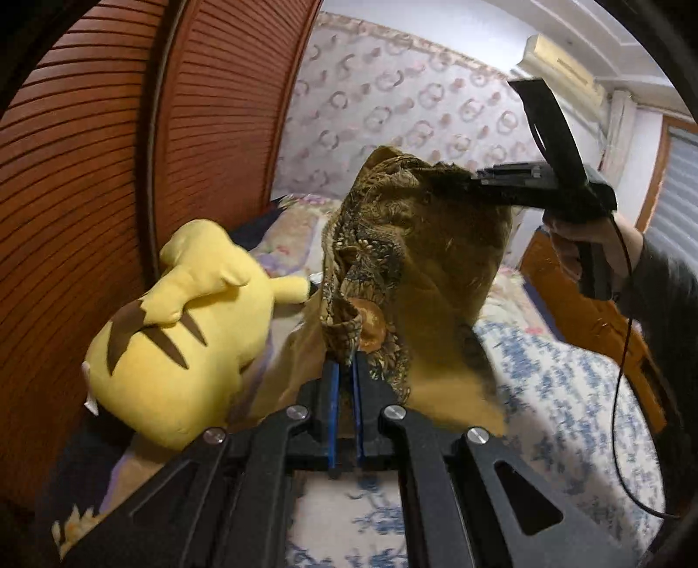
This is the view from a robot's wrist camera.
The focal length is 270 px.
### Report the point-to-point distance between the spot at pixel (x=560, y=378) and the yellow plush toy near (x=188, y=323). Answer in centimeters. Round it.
About 54 centimeters

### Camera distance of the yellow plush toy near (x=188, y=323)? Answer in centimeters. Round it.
About 33 centimeters

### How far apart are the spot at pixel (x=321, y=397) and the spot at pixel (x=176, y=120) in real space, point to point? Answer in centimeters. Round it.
About 59 centimeters

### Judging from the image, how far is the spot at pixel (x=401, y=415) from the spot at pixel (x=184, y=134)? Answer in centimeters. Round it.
About 64 centimeters

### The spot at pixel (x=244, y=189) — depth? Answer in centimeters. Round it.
About 87 centimeters

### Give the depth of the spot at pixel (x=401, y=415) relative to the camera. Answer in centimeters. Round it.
About 7 centimeters

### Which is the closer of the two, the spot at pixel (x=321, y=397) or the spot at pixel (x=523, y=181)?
The spot at pixel (x=321, y=397)

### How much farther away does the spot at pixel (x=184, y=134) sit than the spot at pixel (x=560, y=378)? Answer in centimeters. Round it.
About 15 centimeters

